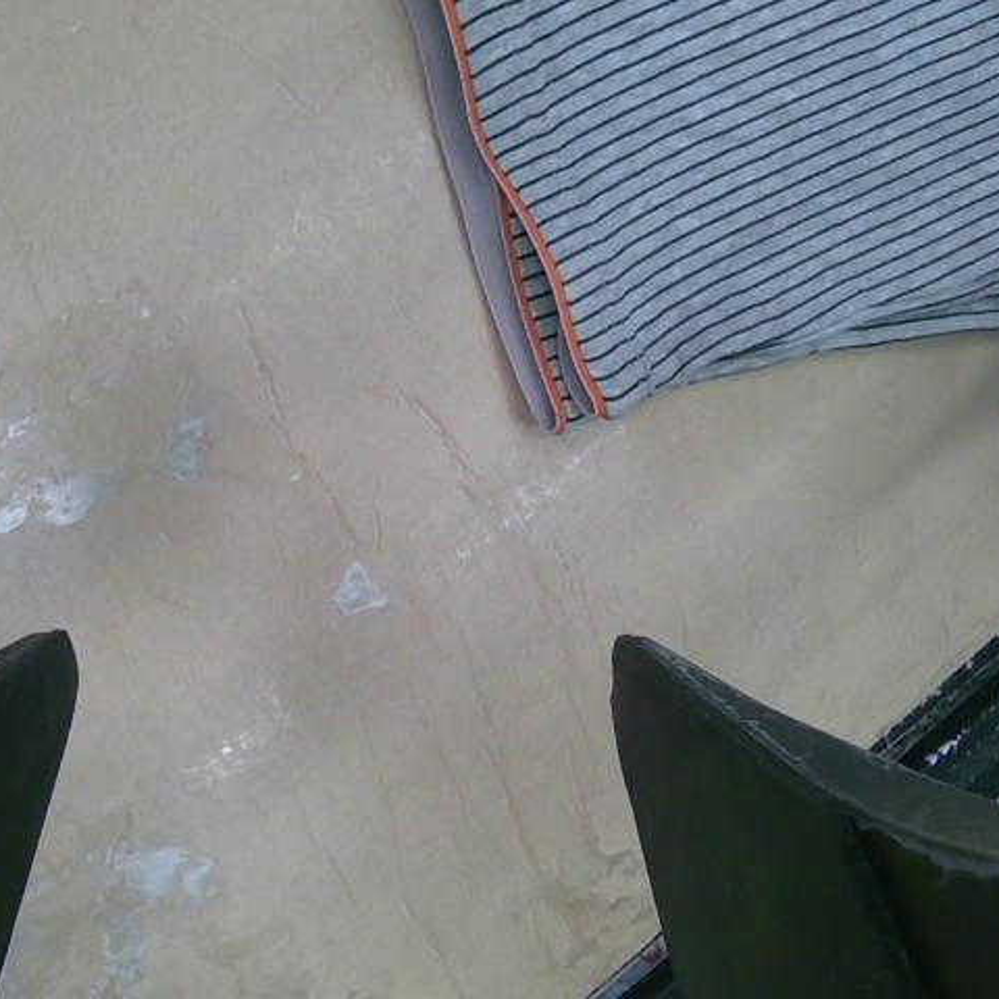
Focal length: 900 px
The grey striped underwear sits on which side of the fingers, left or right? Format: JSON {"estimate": "right"}
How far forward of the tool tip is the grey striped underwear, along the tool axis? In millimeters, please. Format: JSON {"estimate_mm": 193}
